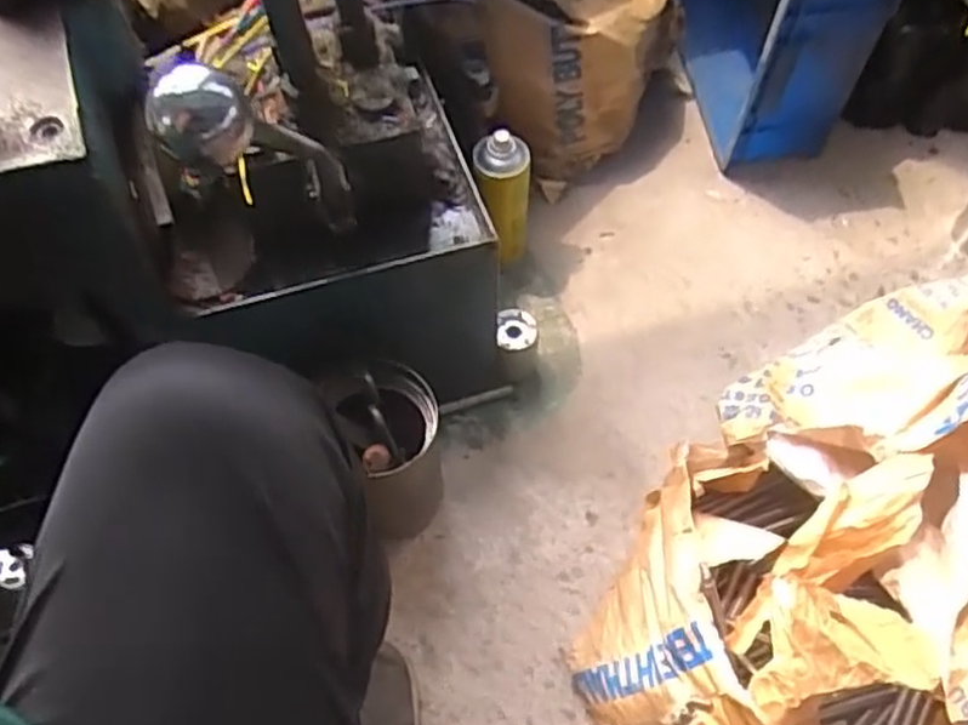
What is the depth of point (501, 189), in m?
0.958
